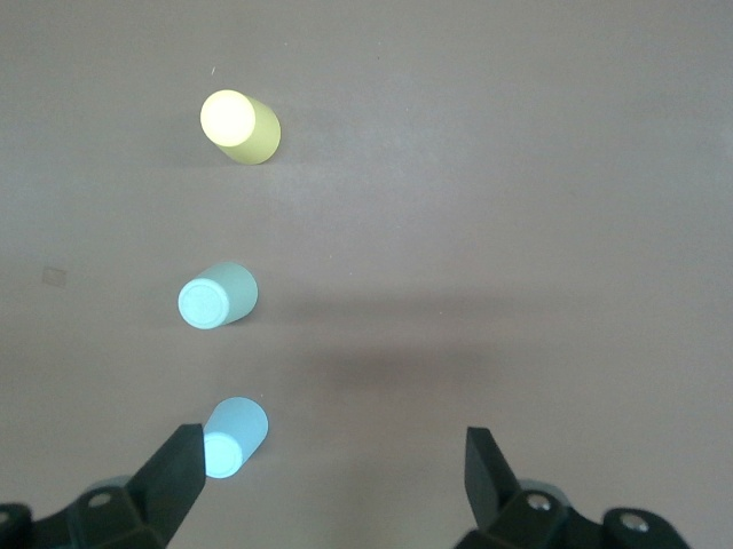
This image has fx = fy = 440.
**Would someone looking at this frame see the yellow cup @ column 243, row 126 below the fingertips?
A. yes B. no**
B

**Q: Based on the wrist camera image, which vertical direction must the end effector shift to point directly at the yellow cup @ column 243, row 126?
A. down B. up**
B

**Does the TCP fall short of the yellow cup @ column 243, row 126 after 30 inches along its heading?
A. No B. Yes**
A

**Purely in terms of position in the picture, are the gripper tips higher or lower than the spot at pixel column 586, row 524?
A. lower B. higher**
B

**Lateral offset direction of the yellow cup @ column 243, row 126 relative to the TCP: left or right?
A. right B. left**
B

